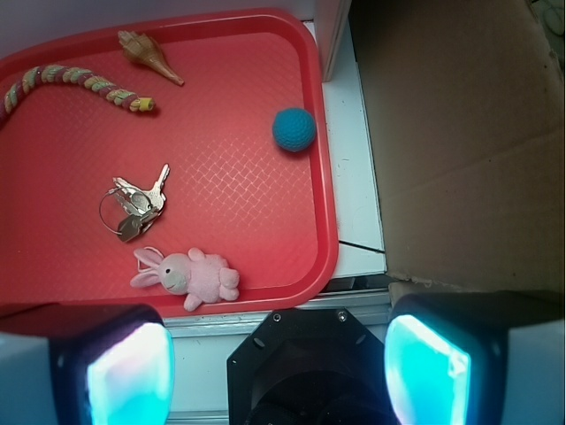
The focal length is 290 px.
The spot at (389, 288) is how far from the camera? approx. 11.1 inches
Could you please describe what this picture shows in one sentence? A red tray holds a pink plush bunny, a bunch of keys, a blue ball, a seashell and a colourful braided rope, with two brightly lit gripper fingers in the foreground.
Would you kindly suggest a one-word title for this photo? Trinkets
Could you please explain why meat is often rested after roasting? Resting lets the juices redistribute so that less is lost when the meat is carved.
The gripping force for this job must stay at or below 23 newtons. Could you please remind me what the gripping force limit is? 23 newtons
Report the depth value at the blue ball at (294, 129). approx. 10.6 inches
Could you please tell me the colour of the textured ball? Blue
